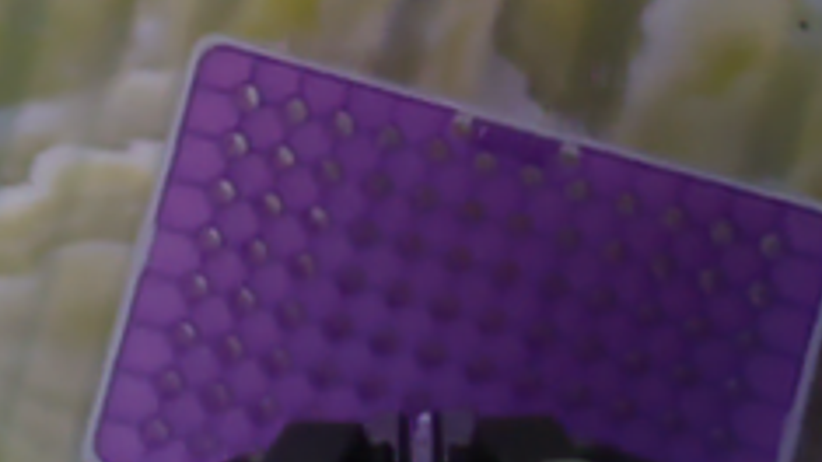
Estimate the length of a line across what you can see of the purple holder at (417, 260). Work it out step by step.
True size ≈ 12.2 cm
Edge pixels: (144, 250), (795, 427)
Size in pixels = sqrt((795 - 144)^2 + (427 - 250)^2) = 675 px
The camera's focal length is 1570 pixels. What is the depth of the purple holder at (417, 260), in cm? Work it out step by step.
Distance = focal length * true size / size in pixels = 1570 * 12.2 / 675 = 28.4 cm
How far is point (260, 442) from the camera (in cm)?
28.9
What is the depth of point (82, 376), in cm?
33.5
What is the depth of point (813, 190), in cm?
32.5
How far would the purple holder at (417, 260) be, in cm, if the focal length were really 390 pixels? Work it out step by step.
Distance = focal length * true size / size in pixels = 390 * 12.2 / 675 = 7.0 cm
